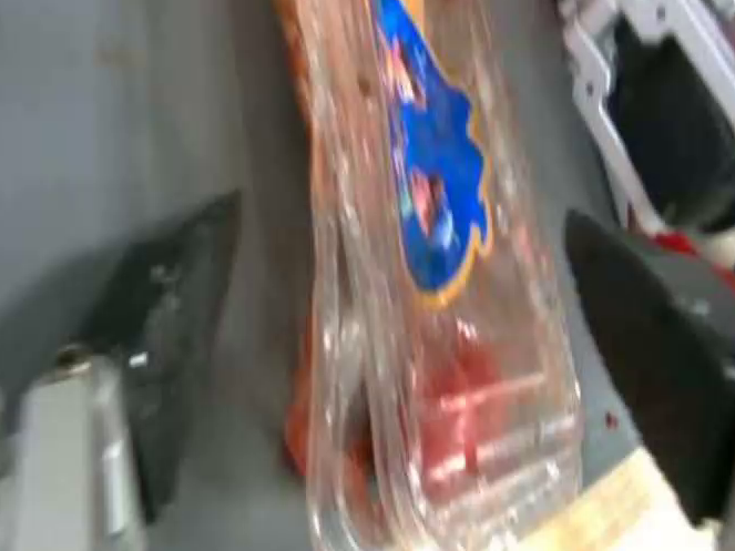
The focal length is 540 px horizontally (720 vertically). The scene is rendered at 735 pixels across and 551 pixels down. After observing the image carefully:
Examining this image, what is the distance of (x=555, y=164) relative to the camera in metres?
0.297

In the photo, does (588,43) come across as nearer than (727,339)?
No

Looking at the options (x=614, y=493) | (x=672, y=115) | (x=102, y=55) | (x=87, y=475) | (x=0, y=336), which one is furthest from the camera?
(x=614, y=493)

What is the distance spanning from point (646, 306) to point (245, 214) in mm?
92

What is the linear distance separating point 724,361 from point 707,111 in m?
0.081

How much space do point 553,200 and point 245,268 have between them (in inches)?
7.83

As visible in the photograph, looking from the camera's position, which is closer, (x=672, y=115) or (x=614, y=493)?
(x=672, y=115)

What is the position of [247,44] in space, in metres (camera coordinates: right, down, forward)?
(-0.034, -0.050, 0.151)

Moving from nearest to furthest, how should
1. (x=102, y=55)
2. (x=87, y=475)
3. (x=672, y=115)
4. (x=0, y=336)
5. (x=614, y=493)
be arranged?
1. (x=87, y=475)
2. (x=0, y=336)
3. (x=102, y=55)
4. (x=672, y=115)
5. (x=614, y=493)

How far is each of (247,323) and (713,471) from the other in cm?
9.6

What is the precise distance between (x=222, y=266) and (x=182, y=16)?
0.177 feet

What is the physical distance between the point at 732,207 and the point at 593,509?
0.112 m

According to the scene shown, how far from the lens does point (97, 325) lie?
9.0 centimetres

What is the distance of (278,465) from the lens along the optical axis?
0.126 m

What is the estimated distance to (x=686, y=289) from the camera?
0.102 meters

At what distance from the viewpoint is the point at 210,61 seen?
0.457 ft

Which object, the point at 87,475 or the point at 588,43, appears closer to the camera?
the point at 87,475

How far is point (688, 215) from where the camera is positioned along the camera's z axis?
157 millimetres

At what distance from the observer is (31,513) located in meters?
0.066

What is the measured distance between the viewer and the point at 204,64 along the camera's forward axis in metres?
0.138

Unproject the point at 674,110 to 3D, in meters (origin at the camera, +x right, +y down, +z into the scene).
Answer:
(0.087, -0.035, 0.152)

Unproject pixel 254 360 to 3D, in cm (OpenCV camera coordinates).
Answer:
(-2.7, 1.5, 12.8)

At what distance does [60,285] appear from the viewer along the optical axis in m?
0.101
